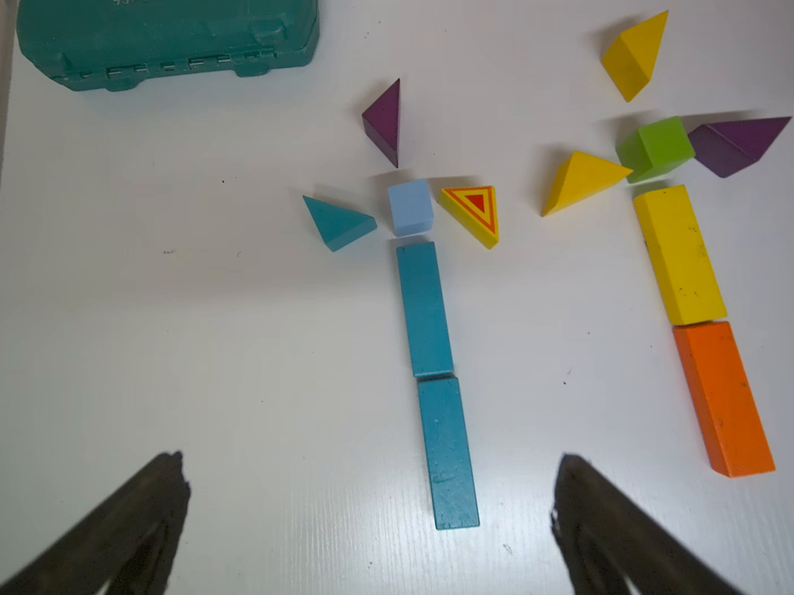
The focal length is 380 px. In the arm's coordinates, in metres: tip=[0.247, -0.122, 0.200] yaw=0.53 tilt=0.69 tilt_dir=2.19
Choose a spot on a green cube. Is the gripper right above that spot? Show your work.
Green cube: at (654, 149)
Spot straight below the gripper: (387, 393)
Error right in the picture ≈ 0.188 m
Error up in the picture ≈ 0.156 m
Picture right, in the arm's axes = (cos(yaw), sin(yaw)) = (cos(0.53), sin(0.53)) = (0.863, 0.506)
Picture up, in the arm's axes = (-sin(yaw), cos(yaw)) = (-0.506, 0.863)
Move = error right × picture right + error up × picture up = 0.188 × (0.863, 0.506) + 0.156 × (-0.506, 0.863) = (0.083, 0.230) m
Goal = tip + move = (0.247, -0.122) + (0.083, 0.230) = (0.330, 0.108) m
Length of the move = √(0.083² + 0.230²) = 0.245 m
Lined up (within 0.02 m)? 0.245 ≥ 0.02, so no
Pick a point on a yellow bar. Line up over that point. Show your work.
Yellow bar: at (677, 253)
Spot straight below the gripper: (387, 393)
Error right in the picture ≈ 0.204 m
Error up in the picture ≈ 0.091 m
Picture right, in the arm's axes = (cos(yaw), sin(yaw)) = (cos(0.53), sin(0.53)) = (0.863, 0.506)
Picture up, in the arm's axes = (-sin(yaw), cos(yaw)) = (-0.506, 0.863)
Move = error right × picture right + error up × picture up = 0.204 × (0.863, 0.506) + 0.091 × (-0.506, 0.863) = (0.130, 0.182) m
Goal = tip + move = (0.247, -0.122) + (0.130, 0.182) = (0.377, 0.060) m
Length of the move = √(0.130² + 0.182²) = 0.224 m
Lined up before the move (within 0.02 m)? 0.224 ≥ 0.02, so no
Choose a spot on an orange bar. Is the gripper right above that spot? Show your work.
Orange bar: at (729, 422)
Spot straight below the gripper: (387, 393)
Error right in the picture ≈ 0.222 m
Error up in the picture ≈ -0.013 m
Picture right, in the arm's axes = (cos(yaw), sin(yaw)) = (cos(0.53), sin(0.53)) = (0.863, 0.506)
Picture up, in the arm's axes = (-sin(yaw), cos(yaw)) = (-0.506, 0.863)
Move = error right × picture right + error up × picture up = 0.222 × (0.863, 0.506) + (-0.013) × (-0.506, 0.863) = (0.198, 0.101) m
Goal = tip + move = (0.247, -0.122) + (0.198, 0.101) = (0.445, -0.021) m
Length of the move = √(0.198² + 0.101²) = 0.222 m
Lined up (within 0.02 m)? 0.222 ≥ 0.02, so no
